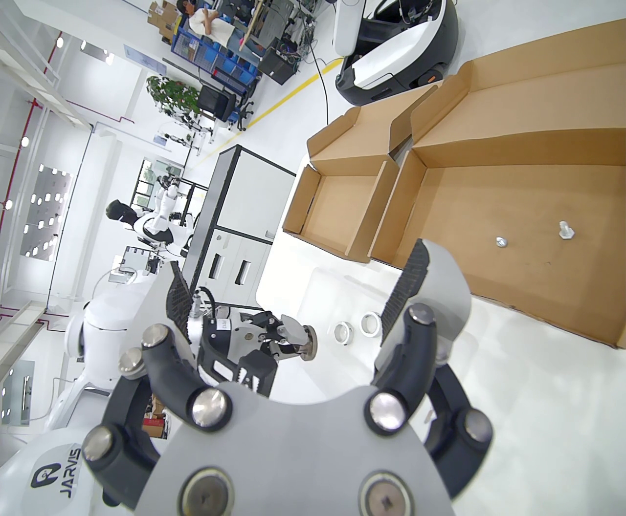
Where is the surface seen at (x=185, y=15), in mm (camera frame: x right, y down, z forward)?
(-1853, -3838, 3526)

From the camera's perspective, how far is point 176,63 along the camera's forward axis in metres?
3.94

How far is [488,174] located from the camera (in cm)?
35.4

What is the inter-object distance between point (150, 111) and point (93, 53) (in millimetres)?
1400

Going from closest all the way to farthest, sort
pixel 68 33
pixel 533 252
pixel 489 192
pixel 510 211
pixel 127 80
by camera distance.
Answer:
pixel 533 252 < pixel 510 211 < pixel 489 192 < pixel 68 33 < pixel 127 80

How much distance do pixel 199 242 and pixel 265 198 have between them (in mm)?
365

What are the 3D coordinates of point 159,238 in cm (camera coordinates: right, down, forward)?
(-119.7, -10.8, 197.7)

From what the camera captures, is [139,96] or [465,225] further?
[139,96]

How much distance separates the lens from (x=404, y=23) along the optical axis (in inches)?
47.14

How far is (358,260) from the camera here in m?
0.49

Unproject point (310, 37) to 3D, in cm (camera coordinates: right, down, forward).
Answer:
(13.7, -279.0, 290.6)

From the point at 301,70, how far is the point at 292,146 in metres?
1.19

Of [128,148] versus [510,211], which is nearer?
[510,211]

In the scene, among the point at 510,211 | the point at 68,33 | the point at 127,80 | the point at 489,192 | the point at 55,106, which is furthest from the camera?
the point at 127,80

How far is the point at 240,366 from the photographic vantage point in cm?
24.3

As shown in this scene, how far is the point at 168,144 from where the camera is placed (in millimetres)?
5520

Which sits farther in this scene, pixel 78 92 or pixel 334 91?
pixel 78 92

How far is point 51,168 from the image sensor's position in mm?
4602

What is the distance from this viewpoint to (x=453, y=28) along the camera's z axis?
1.15 metres

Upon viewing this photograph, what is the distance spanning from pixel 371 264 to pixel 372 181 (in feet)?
0.68

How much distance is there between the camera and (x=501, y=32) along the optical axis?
1.05 m

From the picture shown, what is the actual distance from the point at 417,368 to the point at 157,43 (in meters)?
5.63

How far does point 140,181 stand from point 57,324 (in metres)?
3.67
